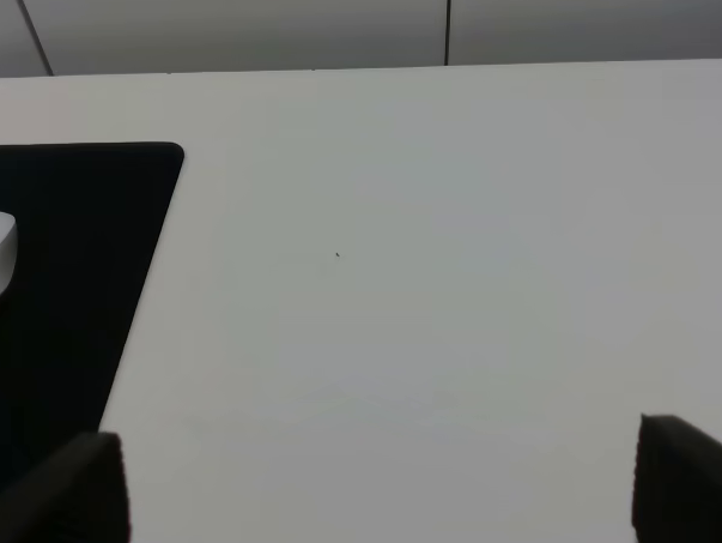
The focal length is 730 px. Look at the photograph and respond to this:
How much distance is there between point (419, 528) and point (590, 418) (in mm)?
109

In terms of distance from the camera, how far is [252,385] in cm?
40.4

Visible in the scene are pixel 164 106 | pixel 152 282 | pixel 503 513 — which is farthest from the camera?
pixel 164 106

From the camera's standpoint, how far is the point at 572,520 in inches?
13.85

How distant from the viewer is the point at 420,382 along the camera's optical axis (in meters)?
0.403

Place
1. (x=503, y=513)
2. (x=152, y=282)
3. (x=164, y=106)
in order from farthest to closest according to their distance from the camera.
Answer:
(x=164, y=106), (x=152, y=282), (x=503, y=513)

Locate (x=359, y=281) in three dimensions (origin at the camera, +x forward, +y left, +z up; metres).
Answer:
(0.450, 0.001, -0.006)

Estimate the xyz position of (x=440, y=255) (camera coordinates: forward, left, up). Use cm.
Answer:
(46.2, -5.0, 1.0)

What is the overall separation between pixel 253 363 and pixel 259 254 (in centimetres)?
8.2

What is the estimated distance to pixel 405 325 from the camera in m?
0.428

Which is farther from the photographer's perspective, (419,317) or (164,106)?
(164,106)

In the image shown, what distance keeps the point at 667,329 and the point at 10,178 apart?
443 mm

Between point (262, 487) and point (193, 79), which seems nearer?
point (262, 487)

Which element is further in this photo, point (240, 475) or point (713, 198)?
point (713, 198)

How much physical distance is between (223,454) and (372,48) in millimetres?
407

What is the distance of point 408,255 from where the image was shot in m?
0.463

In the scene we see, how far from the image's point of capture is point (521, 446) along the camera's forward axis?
1.239ft

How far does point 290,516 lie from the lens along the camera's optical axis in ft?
1.169

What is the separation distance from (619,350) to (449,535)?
147mm

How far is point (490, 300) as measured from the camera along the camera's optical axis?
1.440 ft

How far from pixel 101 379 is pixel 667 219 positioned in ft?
1.192

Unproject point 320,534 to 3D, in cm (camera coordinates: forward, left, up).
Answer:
(35.0, 1.9, -12.5)

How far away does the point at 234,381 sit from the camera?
0.406 meters
